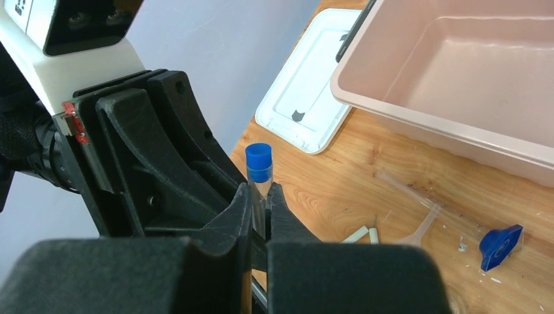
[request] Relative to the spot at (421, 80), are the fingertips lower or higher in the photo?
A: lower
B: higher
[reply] A
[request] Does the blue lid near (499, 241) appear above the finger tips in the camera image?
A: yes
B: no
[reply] B
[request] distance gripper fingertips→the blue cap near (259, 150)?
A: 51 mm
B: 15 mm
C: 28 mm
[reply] C
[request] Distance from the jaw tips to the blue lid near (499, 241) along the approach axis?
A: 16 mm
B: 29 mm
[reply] B
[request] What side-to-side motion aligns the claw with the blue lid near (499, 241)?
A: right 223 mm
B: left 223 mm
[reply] A
